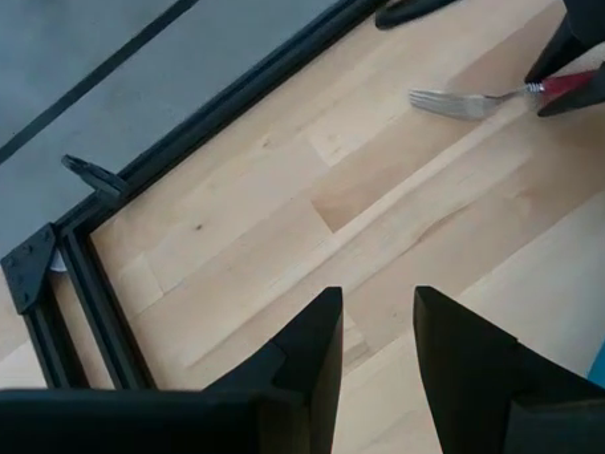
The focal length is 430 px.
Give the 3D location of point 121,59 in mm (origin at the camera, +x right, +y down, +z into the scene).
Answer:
(-683, -638, 1683)

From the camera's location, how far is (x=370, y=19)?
383mm

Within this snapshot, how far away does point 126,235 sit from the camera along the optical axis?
1.332ft

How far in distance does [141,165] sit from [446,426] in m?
0.38

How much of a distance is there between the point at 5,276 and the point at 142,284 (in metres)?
0.13

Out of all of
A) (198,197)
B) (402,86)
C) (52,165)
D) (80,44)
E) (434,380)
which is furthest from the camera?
(80,44)

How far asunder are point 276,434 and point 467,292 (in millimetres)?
288

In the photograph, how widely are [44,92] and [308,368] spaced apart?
6.748 ft

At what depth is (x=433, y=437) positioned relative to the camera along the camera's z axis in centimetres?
28.4

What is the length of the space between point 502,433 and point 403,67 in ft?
1.15

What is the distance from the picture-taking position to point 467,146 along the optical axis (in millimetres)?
326

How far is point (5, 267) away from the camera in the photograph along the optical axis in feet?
1.35

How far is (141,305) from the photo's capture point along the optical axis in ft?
1.25

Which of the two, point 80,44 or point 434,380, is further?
point 80,44

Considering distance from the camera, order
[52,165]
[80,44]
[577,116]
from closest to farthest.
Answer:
1. [577,116]
2. [52,165]
3. [80,44]

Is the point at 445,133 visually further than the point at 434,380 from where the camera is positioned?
Yes

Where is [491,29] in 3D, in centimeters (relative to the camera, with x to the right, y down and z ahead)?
(15.7, -16.4, 34.4)

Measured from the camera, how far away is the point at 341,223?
343 millimetres

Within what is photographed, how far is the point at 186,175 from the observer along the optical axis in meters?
0.40

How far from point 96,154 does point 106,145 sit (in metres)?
0.05

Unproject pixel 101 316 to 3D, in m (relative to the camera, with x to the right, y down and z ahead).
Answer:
(-0.167, 0.075, 0.372)

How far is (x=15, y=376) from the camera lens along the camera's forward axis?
39.4cm

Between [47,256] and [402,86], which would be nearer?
[402,86]
